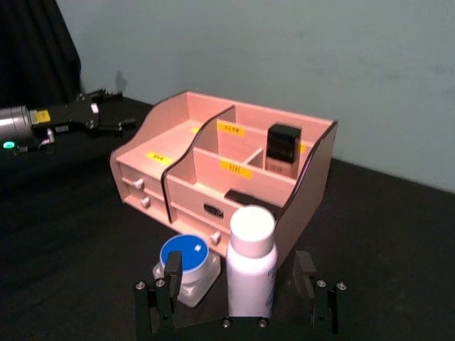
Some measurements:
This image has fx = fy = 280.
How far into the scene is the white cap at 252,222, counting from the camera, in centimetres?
22.1

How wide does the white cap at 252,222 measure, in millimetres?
32

